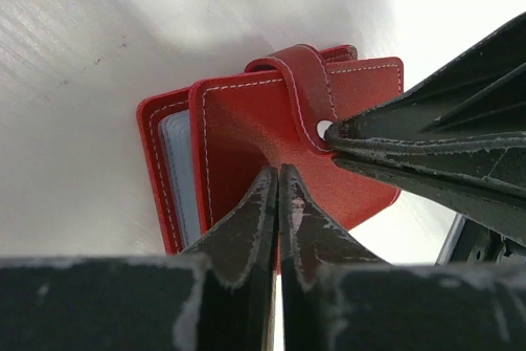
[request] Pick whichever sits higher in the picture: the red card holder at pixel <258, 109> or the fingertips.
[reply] the red card holder at pixel <258, 109>
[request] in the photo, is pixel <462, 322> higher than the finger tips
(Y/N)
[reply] N
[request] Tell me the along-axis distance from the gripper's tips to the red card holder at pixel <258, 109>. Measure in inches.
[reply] 0.4 in
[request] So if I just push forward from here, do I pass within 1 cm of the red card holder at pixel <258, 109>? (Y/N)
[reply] N
